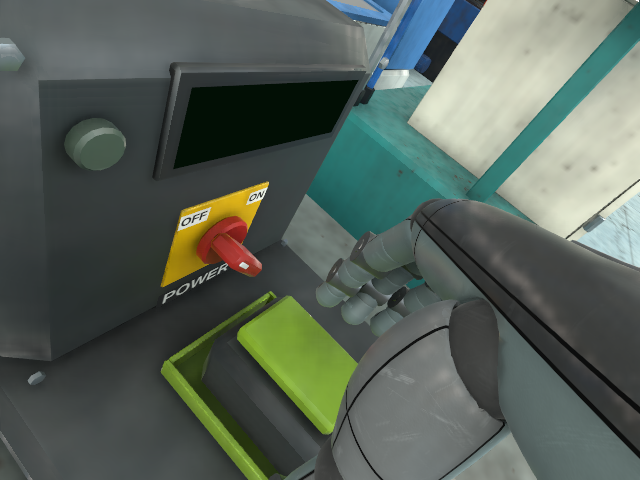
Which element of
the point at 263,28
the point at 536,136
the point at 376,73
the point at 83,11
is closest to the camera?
the point at 83,11

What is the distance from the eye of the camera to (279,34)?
0.183m

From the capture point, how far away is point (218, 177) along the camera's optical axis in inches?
8.12

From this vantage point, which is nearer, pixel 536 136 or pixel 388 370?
pixel 388 370

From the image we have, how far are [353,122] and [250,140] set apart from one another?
0.671 m

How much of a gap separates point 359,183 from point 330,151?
0.103 metres

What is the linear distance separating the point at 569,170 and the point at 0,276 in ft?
3.009

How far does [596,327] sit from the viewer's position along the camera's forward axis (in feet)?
0.203

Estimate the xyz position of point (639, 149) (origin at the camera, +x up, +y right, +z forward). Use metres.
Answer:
(0.170, 0.601, 0.708)

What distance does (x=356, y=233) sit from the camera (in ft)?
3.032

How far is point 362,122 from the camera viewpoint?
824mm

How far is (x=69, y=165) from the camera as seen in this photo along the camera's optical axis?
132mm

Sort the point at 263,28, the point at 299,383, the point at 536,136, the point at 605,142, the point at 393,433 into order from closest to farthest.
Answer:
the point at 393,433
the point at 263,28
the point at 299,383
the point at 536,136
the point at 605,142

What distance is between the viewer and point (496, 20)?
2.509ft

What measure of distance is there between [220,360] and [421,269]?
0.509 ft

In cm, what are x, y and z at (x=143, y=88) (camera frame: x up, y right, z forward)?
(5.3, -6.2, 13.2)

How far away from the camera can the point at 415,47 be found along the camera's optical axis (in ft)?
4.685

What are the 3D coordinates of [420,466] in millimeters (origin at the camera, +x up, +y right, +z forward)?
(-52, 23, 86)

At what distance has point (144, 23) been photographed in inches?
5.09

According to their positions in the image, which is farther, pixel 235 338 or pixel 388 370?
pixel 235 338

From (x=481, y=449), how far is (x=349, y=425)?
0.102 feet

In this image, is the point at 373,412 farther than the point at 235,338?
No

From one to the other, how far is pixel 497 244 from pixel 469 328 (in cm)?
2.4
